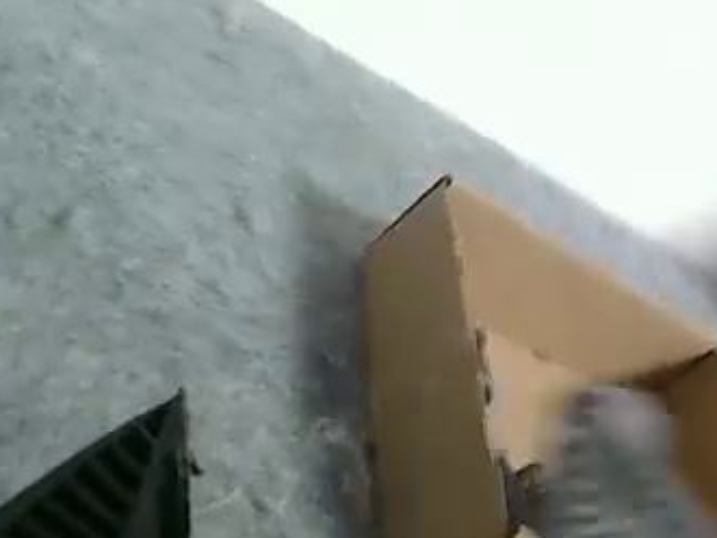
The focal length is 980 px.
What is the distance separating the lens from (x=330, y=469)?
27.8 centimetres

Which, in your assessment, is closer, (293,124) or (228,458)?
(228,458)

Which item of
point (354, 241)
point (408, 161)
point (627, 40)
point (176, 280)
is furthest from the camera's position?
point (627, 40)

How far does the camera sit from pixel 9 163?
0.264 meters

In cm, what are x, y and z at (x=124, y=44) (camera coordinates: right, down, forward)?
(-8.2, -7.9, 33.9)

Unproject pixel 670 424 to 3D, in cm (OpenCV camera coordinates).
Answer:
(12.4, 6.2, 40.7)

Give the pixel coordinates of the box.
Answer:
(436, 408)

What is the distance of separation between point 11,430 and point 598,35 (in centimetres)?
35.3

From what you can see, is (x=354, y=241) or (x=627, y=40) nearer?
(x=354, y=241)

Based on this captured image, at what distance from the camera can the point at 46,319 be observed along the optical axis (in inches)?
9.44

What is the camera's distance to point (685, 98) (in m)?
0.506

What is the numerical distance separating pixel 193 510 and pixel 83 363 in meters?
0.046

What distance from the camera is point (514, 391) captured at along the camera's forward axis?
371 millimetres

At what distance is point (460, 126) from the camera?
497mm

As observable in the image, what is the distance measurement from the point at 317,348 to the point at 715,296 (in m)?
0.343

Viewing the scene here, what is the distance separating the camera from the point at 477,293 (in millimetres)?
373

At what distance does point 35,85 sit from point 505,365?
20.0cm

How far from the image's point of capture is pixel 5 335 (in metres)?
0.228
